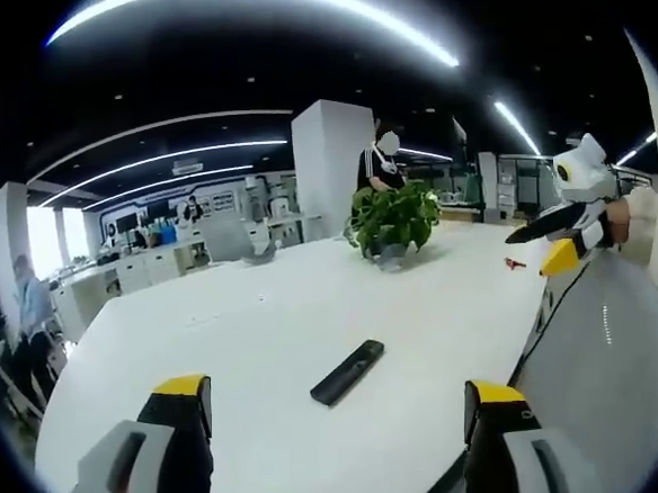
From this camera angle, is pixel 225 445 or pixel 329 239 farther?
pixel 329 239

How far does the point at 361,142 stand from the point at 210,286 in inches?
115.66

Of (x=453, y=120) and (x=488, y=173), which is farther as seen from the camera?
(x=488, y=173)

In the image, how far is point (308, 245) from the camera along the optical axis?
126.4 cm

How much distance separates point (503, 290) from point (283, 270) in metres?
0.730

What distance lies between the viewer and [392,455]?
0.170 m

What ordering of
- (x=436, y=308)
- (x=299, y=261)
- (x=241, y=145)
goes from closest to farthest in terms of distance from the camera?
(x=436, y=308), (x=299, y=261), (x=241, y=145)

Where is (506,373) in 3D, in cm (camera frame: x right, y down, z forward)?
(25.8, 18.0, 23.7)

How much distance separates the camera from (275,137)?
13.982 feet

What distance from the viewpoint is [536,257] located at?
2.140 feet

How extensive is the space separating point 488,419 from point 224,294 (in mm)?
761

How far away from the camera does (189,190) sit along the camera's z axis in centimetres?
485.9

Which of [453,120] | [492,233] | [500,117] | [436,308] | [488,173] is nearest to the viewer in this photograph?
[436,308]

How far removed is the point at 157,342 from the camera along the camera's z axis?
1.395 feet

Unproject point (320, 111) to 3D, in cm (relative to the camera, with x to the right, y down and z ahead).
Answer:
(-13.1, -180.2, 281.2)

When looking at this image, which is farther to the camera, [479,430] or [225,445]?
[225,445]

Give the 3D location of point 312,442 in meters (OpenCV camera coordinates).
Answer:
(-0.022, 0.221, 0.201)

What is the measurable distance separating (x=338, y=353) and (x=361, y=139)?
3225 millimetres

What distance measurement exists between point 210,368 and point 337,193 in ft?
9.460

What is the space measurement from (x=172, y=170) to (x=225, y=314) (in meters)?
5.597

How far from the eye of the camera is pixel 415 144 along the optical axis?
421.8cm

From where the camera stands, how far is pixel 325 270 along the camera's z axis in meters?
0.815

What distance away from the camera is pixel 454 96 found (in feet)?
8.350
